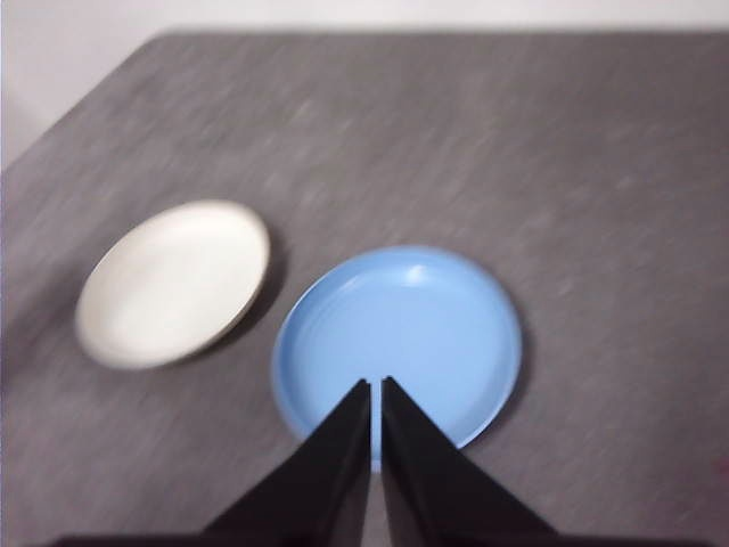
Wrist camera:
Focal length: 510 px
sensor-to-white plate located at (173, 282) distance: 0.542 meters.
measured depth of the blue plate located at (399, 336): 0.440 meters.
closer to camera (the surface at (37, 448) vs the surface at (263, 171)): The surface at (37, 448).
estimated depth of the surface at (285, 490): 0.076 meters.
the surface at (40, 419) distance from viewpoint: 0.478 meters.
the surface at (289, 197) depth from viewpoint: 0.586 meters.
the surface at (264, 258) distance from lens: 0.510 meters.
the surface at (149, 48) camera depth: 0.907 meters.
